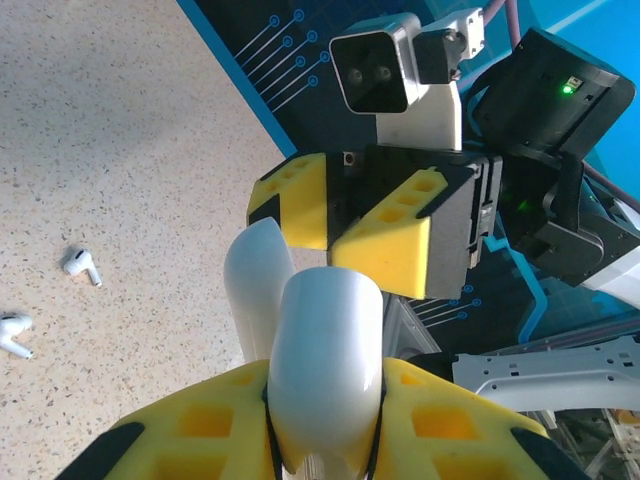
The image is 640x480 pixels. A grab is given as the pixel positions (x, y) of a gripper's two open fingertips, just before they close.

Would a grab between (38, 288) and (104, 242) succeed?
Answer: Yes

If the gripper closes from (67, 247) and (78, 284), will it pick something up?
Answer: Yes

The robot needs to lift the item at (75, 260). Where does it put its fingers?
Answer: [[53, 293], [94, 241]]

